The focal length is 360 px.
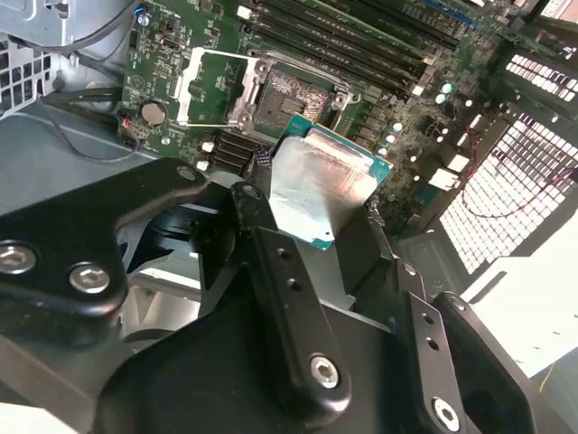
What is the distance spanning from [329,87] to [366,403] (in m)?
0.278

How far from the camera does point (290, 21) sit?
27.4cm

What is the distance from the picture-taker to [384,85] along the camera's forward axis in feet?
0.986

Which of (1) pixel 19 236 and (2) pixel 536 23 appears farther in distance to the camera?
(2) pixel 536 23

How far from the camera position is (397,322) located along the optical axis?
92 millimetres

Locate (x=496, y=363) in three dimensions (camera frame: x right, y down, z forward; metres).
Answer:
(0.054, 0.038, 0.092)

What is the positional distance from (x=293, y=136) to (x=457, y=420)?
10.0 centimetres

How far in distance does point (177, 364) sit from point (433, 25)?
306 millimetres

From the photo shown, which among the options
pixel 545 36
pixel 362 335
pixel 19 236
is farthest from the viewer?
pixel 545 36

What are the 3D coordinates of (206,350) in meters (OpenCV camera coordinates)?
(-0.014, 0.024, 0.063)

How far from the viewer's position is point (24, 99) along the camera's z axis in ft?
0.933

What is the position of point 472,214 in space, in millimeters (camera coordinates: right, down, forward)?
(154, -1, 295)

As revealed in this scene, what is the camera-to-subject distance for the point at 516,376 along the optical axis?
8.9 cm

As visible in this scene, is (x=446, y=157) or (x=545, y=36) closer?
(x=545, y=36)

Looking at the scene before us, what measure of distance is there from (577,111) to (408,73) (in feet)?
0.403

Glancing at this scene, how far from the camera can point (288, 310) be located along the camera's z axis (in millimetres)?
70

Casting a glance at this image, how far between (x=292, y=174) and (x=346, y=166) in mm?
21

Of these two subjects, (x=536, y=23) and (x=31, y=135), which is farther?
(x=31, y=135)

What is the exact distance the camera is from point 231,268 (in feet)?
0.314

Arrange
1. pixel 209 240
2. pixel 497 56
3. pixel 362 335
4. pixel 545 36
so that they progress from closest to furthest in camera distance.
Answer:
pixel 362 335 < pixel 209 240 < pixel 545 36 < pixel 497 56

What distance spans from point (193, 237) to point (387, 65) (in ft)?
0.823

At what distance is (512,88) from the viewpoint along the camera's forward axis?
0.276m

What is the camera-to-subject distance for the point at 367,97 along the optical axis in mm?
309
